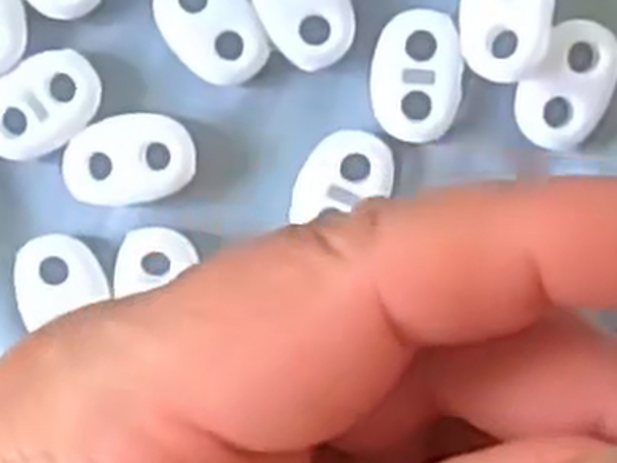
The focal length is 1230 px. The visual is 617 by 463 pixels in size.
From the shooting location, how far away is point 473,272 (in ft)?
0.409

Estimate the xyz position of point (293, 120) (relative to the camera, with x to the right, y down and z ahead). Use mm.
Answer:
(-3, -19, 212)

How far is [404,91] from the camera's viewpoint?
20.7 cm

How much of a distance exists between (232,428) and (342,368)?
0.013m

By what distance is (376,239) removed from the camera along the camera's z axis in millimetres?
127

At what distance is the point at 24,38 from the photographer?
20.6 cm

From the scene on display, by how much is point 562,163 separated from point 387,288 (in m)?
0.095

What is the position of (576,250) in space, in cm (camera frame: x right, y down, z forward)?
(2.7, 0.2, 12.5)

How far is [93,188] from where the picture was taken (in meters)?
0.208

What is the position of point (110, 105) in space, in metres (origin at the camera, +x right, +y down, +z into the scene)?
(-0.034, -0.022, 0.210)

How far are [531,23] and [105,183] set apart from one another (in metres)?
0.076

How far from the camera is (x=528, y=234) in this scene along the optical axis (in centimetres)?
12.5

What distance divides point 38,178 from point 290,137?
44 millimetres

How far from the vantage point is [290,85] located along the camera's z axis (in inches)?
8.28

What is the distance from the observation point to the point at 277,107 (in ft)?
0.693

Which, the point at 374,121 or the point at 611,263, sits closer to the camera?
the point at 611,263

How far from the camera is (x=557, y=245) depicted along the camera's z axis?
125 mm

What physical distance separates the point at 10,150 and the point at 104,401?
0.089 m

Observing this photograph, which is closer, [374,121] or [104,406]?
[104,406]
